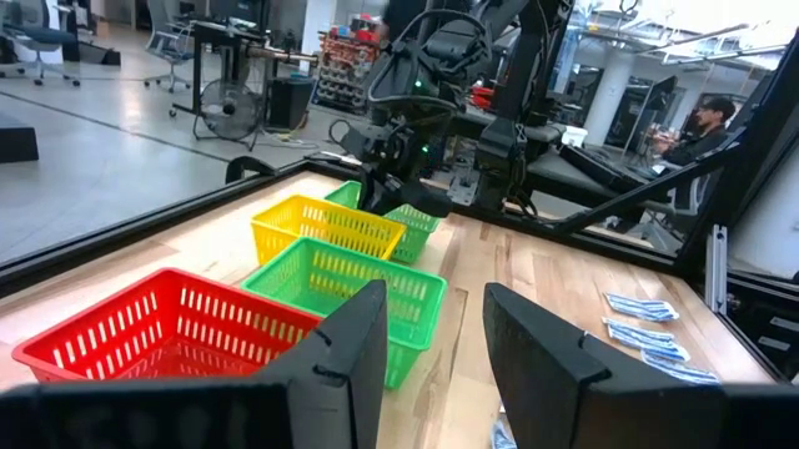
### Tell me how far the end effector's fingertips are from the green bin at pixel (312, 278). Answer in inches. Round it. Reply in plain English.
Measured at the fingertips, my distance to the green bin at pixel (312, 278) is 13 inches.

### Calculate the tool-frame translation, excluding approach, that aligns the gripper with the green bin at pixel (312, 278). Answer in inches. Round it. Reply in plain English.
To line the gripper up with the green bin at pixel (312, 278) in its own frame, it should move 4 inches to the left and 6 inches down.

